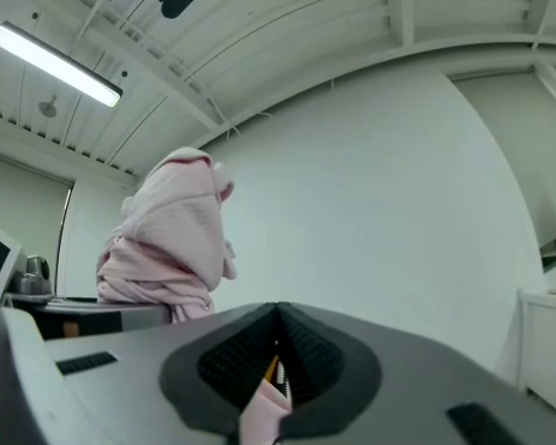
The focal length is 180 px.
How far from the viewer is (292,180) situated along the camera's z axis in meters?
1.28

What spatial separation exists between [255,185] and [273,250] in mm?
540

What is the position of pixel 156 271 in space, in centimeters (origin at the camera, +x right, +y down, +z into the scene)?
(-10.0, 4.2, 13.3)

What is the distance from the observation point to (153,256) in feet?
0.44

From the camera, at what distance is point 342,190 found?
1.10 meters

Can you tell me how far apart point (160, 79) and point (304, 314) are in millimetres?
1662

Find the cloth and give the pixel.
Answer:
(173,230)

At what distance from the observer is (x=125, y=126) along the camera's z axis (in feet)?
4.59

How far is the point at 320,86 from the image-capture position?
1.33 m

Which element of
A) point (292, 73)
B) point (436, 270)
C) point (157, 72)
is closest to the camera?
point (436, 270)

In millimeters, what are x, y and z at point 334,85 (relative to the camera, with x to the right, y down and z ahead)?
(487, -1164, 1267)

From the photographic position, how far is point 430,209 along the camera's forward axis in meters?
0.85

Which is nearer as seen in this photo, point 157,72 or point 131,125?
point 157,72

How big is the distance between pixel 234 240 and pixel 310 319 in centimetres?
137.0

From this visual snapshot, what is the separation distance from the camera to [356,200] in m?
1.05

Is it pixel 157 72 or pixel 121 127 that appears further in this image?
pixel 121 127

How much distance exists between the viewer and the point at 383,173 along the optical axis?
100.1 cm

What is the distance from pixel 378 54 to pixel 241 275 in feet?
6.59
